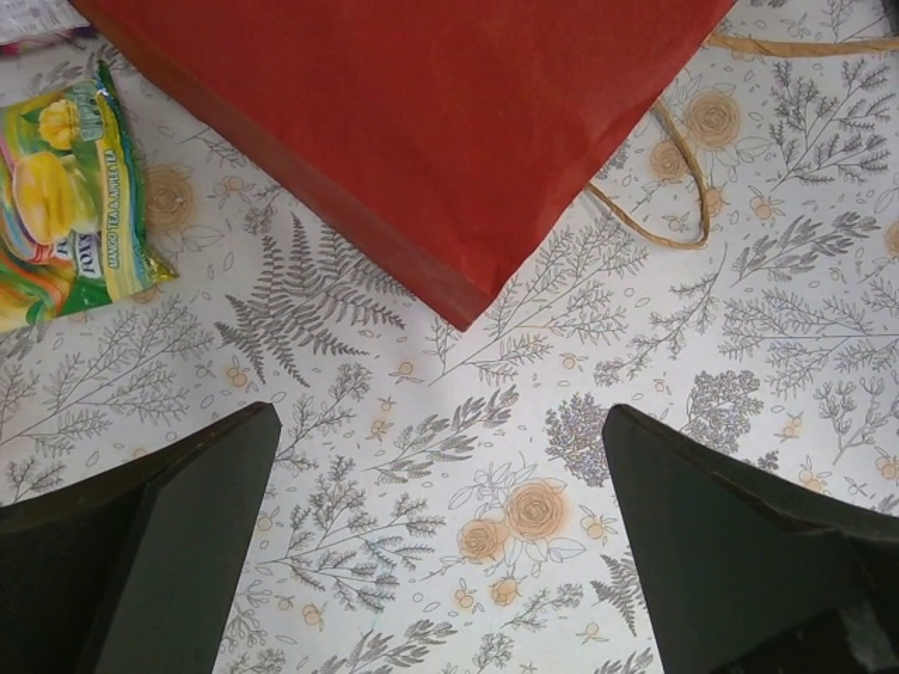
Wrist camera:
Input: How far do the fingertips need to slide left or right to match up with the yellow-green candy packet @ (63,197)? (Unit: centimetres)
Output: 21.9 cm left.
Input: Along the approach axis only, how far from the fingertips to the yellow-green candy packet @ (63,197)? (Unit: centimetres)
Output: Roughly 18.2 cm.
